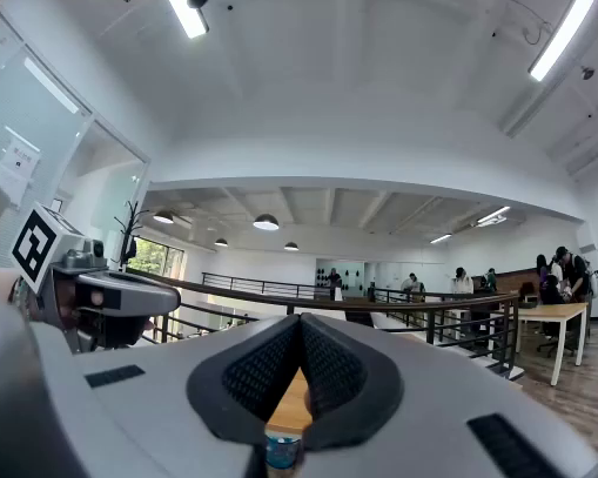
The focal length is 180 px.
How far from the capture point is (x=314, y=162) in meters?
1.70

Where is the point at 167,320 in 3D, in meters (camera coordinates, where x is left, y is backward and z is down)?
(1.383, -1.550, 0.861)

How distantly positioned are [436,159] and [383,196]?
294.0 centimetres

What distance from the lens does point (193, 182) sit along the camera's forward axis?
190.5 centimetres

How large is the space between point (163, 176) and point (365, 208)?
528.9 centimetres

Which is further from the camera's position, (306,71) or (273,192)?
(273,192)

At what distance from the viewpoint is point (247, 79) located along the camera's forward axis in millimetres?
1867

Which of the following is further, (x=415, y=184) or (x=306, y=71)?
(x=306, y=71)

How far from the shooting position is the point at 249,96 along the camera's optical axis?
80.69 inches

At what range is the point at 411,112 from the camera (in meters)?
1.74

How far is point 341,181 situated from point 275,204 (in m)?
4.17

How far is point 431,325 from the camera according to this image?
1.28 m

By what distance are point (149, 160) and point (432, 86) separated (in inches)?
154.40

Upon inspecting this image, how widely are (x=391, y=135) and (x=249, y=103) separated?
1903mm

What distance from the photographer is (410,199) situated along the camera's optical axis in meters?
4.31

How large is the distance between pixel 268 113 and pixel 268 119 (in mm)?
111

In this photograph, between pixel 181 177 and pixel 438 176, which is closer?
pixel 438 176

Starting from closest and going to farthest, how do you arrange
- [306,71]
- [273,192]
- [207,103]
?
[306,71]
[207,103]
[273,192]

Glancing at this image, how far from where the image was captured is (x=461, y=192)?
1460 millimetres

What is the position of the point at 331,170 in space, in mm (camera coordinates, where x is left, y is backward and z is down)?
(-320, -1648, -666)

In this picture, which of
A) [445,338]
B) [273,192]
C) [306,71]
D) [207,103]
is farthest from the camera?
[273,192]

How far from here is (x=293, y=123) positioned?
1.88m

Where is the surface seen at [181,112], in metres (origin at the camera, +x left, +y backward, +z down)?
(1.834, -2.097, -1.941)
